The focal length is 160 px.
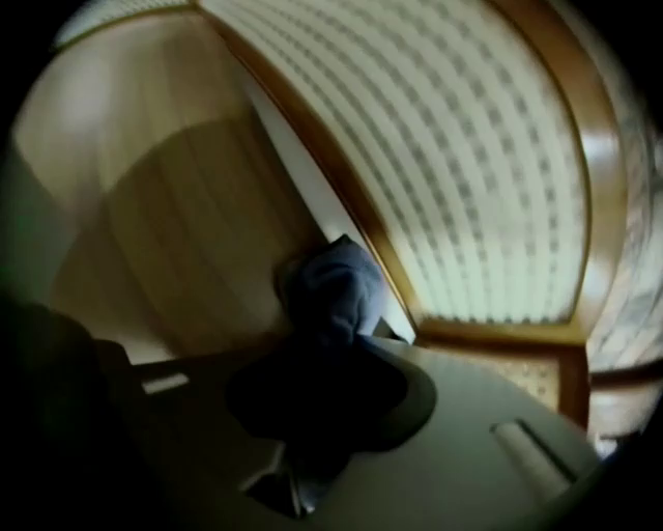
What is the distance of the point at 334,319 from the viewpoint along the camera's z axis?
0.322ft

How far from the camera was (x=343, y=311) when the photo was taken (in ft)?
0.331
